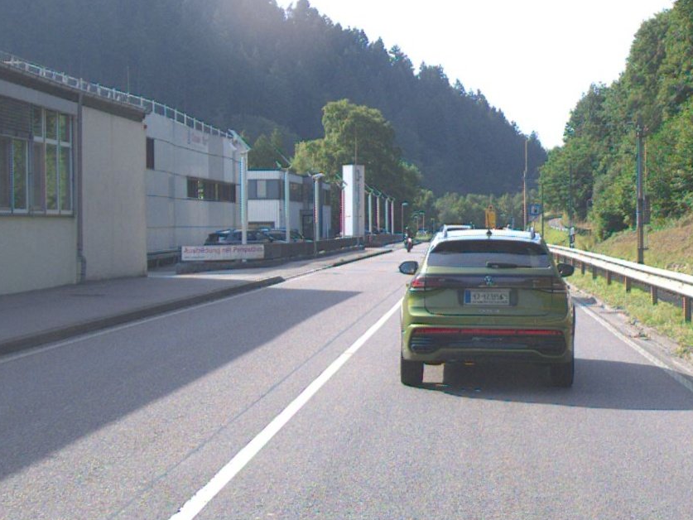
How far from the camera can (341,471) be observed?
28.1 feet

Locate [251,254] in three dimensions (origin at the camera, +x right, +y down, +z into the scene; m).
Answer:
(-3.41, -0.19, 49.24)

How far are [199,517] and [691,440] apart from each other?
4.18 metres

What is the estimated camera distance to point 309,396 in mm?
12233

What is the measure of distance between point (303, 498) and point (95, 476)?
1522 mm

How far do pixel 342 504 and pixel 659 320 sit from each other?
1394 centimetres

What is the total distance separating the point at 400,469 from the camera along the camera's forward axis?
8.58 metres

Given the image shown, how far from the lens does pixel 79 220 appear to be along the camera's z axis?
101 ft

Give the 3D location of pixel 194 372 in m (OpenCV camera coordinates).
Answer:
(-1.59, 1.12, 14.36)

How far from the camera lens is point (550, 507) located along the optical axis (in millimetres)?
7402

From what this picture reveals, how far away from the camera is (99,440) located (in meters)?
9.73

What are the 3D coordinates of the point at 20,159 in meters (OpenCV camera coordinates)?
(-6.49, -1.93, 27.69)

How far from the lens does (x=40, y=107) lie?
2830 cm

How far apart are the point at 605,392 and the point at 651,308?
10.5 m

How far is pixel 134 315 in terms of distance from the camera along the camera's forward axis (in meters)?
22.2

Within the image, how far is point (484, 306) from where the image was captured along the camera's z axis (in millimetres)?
12155

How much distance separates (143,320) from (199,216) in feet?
186
